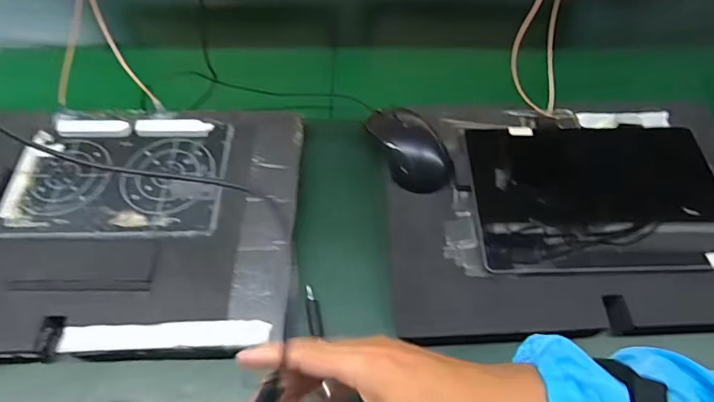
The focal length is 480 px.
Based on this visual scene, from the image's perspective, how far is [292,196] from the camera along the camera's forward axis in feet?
1.592

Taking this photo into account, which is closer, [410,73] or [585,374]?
[585,374]

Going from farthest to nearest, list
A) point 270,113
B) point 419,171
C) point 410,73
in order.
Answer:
1. point 410,73
2. point 270,113
3. point 419,171

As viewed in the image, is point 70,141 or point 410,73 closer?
point 70,141

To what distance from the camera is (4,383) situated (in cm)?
41.0

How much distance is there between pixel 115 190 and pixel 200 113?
4.74 inches

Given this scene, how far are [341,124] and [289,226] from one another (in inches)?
6.74

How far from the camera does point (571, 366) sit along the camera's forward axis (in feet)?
0.983

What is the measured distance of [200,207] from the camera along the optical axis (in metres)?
0.474

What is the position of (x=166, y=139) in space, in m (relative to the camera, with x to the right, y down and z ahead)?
(-0.202, -0.066, 0.513)

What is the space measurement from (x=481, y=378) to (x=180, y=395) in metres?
0.262

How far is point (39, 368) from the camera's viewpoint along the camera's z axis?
41.7 cm

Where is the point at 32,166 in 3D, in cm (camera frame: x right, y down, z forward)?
(-33.0, -3.6, 49.7)

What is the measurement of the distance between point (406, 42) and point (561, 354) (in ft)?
1.828

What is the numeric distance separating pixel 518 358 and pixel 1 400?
410 mm

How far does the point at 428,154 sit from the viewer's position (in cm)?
48.6

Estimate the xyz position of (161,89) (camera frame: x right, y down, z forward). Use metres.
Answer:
(-0.259, -0.148, 0.637)

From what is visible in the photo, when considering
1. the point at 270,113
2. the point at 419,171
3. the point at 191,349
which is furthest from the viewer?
the point at 270,113

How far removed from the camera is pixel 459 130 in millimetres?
521

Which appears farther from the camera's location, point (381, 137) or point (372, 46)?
point (372, 46)

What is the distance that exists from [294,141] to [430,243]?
0.183 meters

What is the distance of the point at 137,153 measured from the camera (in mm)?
506

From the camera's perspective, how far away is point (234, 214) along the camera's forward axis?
47.1cm
